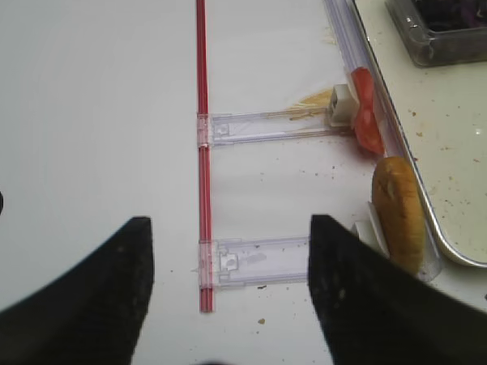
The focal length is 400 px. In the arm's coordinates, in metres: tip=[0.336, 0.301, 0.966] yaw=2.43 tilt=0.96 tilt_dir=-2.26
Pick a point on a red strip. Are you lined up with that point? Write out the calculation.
Red strip: pixel (205, 209)
Where the gripper would land if it went straight down: (238, 343)
Error right in the picture ≈ -0.026 m
Error up in the picture ≈ 0.102 m
Picture right, in the arm's axes = (cos(yaw), sin(yaw)) = (cos(2.43), sin(2.43)) = (-0.757, 0.653)
Picture up, in the arm's axes = (-sin(yaw), cos(yaw)) = (-0.653, -0.757)
Move = error right * picture right + error up * picture up = -0.026 * (-0.757, 0.653) + 0.102 * (-0.653, -0.757) = (-0.047, -0.094) m
Goal = tip + move = (0.336, 0.301) + (-0.047, -0.094) = (0.289, 0.207) m
Length of the move = sqrt((-0.047)^2 + (-0.094)^2) = 0.105 m
Lined up (within 0.02 m)? 0.105 >= 0.02, so no
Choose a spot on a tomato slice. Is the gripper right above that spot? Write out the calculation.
Tomato slice: pixel (365, 125)
Where the gripper would land if it went straight down: (238, 343)
Error right in the picture ≈ 0.110 m
Error up in the picture ≈ 0.158 m
Picture right, in the arm's axes = (cos(yaw), sin(yaw)) = (cos(2.43), sin(2.43)) = (-0.757, 0.653)
Picture up, in the arm's axes = (-sin(yaw), cos(yaw)) = (-0.653, -0.757)
Move = error right * picture right + error up * picture up = 0.110 * (-0.757, 0.653) + 0.158 * (-0.653, -0.757) = (-0.186, -0.048) m
Goal = tip + move = (0.336, 0.301) + (-0.186, -0.048) = (0.150, 0.253) m
Length of the move = sqrt((-0.186)^2 + (-0.048)^2) = 0.192 m
Lined up (within 0.02 m)? 0.192 >= 0.02, so no
